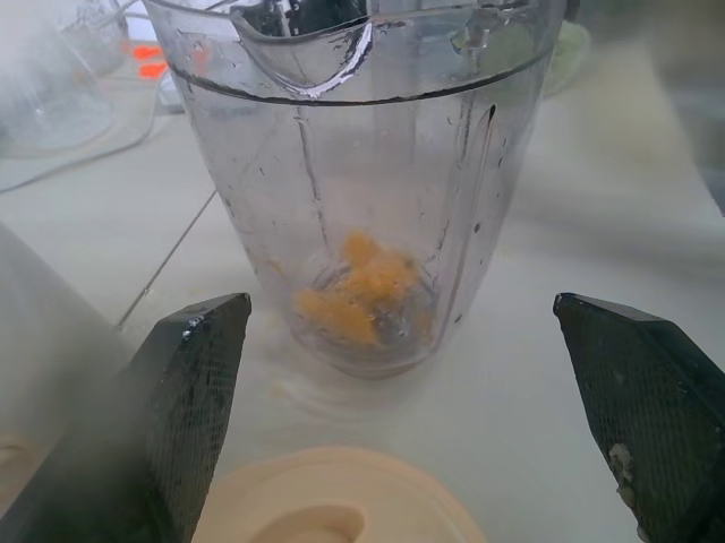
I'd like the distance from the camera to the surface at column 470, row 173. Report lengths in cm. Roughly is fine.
About 12cm.
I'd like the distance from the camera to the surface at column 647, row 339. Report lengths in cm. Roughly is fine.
About 7cm.
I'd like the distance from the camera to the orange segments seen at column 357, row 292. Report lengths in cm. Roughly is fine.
About 16cm.
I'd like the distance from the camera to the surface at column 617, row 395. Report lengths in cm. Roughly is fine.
About 8cm.
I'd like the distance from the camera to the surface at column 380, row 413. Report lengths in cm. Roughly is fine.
About 21cm.
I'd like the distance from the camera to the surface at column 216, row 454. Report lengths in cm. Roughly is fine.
About 8cm.
